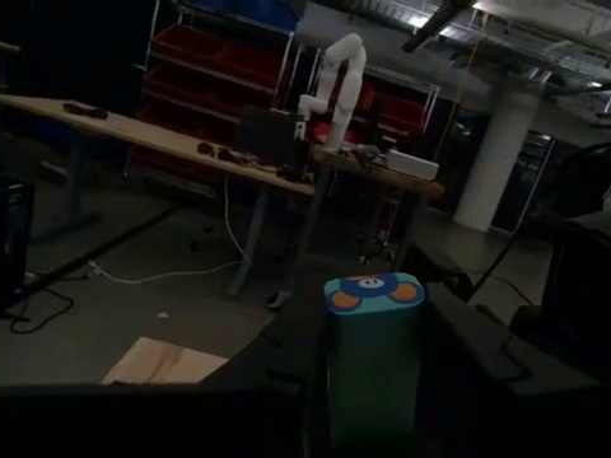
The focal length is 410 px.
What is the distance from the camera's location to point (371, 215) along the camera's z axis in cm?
346.8

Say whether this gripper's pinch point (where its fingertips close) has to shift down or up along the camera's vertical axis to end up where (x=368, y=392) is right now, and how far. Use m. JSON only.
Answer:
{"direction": "down", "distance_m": 0.019}

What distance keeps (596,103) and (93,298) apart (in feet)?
18.34

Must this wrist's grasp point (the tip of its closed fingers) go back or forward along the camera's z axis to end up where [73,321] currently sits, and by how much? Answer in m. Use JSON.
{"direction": "forward", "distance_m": 1.788}

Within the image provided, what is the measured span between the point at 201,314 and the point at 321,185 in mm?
948

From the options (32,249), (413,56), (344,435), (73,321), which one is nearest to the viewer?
(344,435)

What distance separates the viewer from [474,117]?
4.79 metres

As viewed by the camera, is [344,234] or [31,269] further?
[344,234]

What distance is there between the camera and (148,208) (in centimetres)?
357.3

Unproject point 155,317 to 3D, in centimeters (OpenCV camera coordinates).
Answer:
(-73.4, 43.8, 208.8)

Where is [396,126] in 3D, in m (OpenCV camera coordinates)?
(0.849, -0.951, 3.784)

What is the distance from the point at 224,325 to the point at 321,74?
142.5 centimetres

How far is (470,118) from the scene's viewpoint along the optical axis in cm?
480.4

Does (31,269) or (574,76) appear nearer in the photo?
(31,269)

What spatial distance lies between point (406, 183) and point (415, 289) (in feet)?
7.38

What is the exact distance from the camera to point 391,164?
2.31 m

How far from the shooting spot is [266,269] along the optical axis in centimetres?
299.8

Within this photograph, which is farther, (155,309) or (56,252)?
(56,252)

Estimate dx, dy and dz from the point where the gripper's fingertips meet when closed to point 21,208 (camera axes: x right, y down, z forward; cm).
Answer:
(-120.9, -10.7, 170.5)

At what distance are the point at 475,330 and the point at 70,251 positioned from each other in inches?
110.55

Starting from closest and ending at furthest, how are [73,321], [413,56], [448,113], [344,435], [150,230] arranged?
[344,435], [73,321], [150,230], [448,113], [413,56]

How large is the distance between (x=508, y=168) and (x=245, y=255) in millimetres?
3711

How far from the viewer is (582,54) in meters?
4.23

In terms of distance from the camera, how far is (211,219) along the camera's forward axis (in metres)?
3.72

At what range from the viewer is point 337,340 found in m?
0.09

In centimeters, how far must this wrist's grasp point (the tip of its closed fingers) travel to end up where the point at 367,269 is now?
304.8

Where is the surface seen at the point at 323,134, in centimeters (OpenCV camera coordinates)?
(10.7, -53.3, 232.8)
